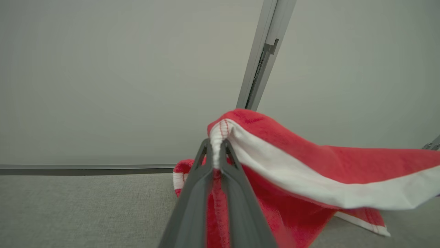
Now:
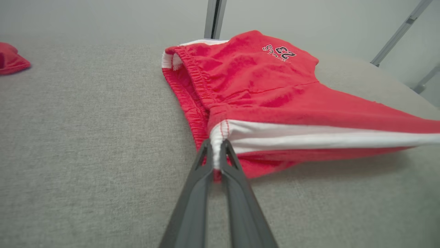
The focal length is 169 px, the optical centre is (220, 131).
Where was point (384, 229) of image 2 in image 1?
out of view
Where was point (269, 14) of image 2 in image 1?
[303, 92]
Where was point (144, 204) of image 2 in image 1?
out of view
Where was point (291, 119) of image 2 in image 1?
moved
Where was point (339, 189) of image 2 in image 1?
out of view
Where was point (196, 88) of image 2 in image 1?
out of view
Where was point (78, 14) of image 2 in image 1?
[47, 93]
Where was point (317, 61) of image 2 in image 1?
out of view
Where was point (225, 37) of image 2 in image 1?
hidden
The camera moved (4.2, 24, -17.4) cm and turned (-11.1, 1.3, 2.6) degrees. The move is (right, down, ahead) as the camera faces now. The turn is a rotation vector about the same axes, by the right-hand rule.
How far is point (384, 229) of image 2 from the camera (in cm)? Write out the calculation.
Same point in image 1: out of view, so can't triangulate
Estimated depth: about 15.9 cm
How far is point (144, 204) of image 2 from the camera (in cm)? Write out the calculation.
Same point in image 1: out of view, so can't triangulate
Estimated depth: about 13.1 cm
